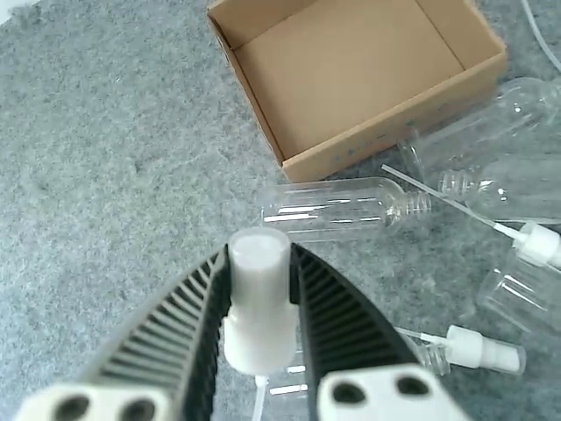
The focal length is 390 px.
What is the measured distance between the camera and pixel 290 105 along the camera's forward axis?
1.183ft

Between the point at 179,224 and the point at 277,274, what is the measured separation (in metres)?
0.252

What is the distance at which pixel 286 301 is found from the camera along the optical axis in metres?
0.134

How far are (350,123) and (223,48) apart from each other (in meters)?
0.128

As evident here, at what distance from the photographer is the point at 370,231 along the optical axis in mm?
284

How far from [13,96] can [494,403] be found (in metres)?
0.580

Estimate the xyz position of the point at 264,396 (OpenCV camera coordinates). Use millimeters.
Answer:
(-11, 129, 282)

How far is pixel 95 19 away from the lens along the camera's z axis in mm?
478

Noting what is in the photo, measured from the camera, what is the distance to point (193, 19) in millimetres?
437

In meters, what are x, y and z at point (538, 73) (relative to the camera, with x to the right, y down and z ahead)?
(0.189, -0.104, 0.289)

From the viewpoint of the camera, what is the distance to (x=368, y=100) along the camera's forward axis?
339mm

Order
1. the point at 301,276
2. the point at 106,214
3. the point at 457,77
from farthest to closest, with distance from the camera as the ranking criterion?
the point at 106,214 > the point at 457,77 > the point at 301,276

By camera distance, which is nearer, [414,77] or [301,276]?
[301,276]

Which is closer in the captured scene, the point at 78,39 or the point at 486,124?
the point at 486,124

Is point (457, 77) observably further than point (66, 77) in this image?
No

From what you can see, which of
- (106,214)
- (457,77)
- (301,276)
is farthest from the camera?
(106,214)

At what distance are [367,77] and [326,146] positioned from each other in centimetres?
12.0

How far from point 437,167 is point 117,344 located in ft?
0.809

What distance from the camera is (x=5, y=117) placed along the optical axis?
1.570 ft

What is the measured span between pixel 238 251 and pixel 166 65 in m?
0.363

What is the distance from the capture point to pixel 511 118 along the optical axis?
269mm

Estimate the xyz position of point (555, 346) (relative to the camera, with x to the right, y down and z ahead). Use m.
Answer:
(0.167, 0.079, 0.239)

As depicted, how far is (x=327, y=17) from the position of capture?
14.66 inches
